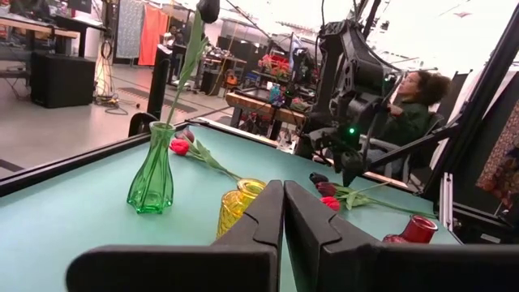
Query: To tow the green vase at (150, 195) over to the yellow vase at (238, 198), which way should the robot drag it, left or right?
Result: right
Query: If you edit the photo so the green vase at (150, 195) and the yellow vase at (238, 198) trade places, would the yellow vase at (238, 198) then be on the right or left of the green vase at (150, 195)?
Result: left
